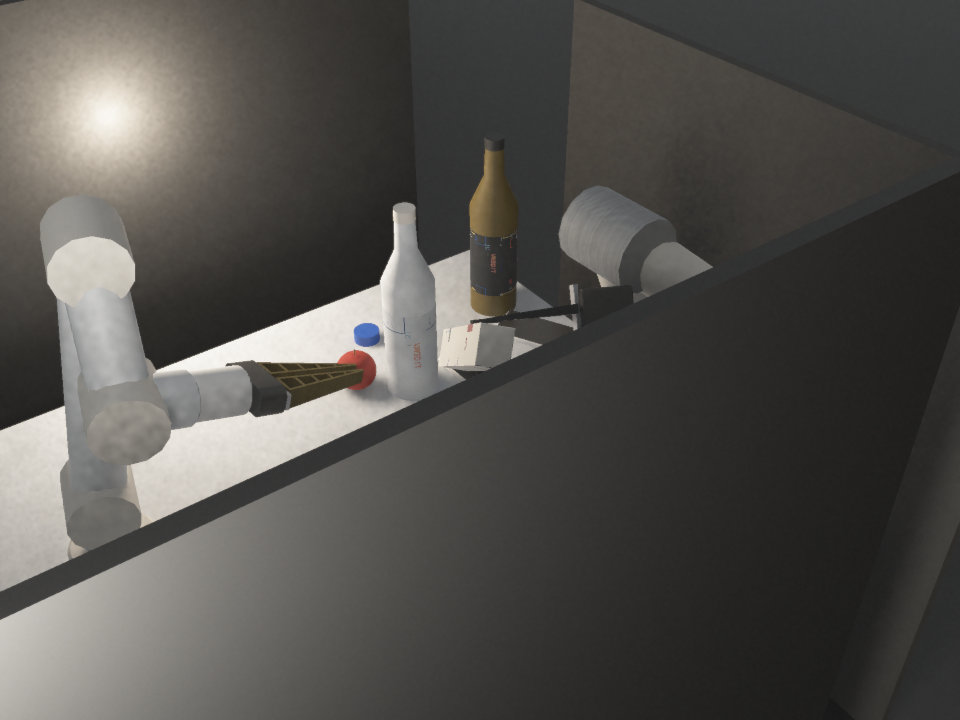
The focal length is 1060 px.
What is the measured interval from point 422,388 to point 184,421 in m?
0.490

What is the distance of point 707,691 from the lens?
1.250 m

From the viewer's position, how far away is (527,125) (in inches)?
148.05

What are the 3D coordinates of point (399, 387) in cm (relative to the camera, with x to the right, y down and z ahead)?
(-11.8, 4.0, 155.6)

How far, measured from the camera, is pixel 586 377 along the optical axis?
787mm

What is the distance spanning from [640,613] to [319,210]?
1100 mm

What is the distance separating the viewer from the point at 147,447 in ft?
3.569

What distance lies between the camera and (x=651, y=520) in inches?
37.70

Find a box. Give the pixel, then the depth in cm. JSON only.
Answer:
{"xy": [476, 346], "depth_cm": 113.2}

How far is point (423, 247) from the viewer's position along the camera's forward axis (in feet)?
10.201

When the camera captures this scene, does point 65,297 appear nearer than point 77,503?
Yes

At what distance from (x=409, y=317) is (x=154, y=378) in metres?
0.446

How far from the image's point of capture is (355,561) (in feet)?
2.399

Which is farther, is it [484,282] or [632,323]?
[484,282]

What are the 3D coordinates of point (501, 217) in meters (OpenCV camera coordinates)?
(0.033, -0.218, 1.624)

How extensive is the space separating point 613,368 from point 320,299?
1.277 meters

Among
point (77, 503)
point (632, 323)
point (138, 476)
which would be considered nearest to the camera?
point (632, 323)

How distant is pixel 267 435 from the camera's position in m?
1.505
